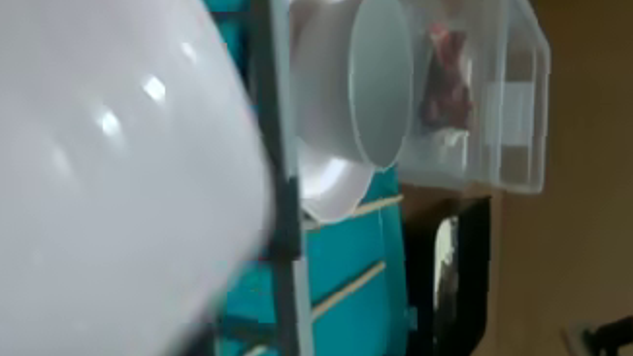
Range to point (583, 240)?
about 109.7 centimetres
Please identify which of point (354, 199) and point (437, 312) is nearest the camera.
point (354, 199)
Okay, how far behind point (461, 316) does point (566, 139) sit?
about 31.6 centimetres
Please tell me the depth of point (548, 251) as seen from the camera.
about 112.3 centimetres
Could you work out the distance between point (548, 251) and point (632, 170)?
about 19.4 centimetres
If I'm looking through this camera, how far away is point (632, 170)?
about 106.1 centimetres
